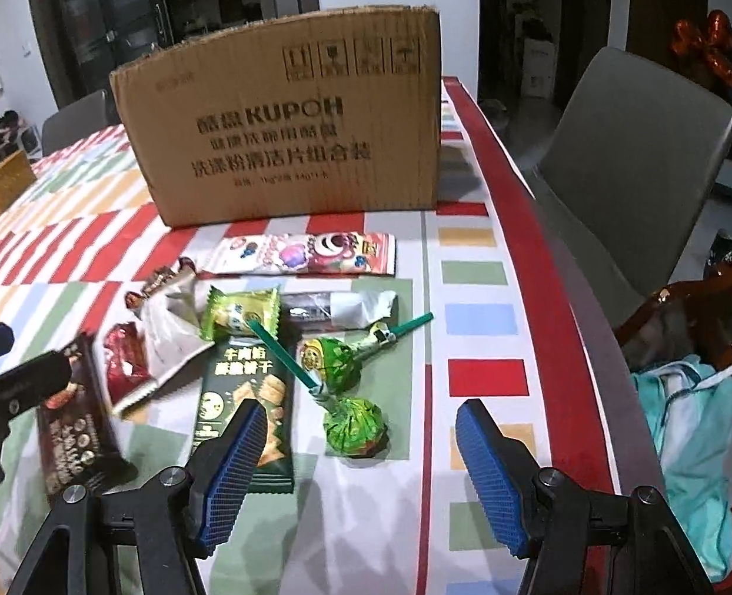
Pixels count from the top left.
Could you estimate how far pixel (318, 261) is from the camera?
23 centimetres
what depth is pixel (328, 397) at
16 centimetres
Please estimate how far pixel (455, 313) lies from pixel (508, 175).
18 centimetres
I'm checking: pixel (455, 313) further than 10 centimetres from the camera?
yep
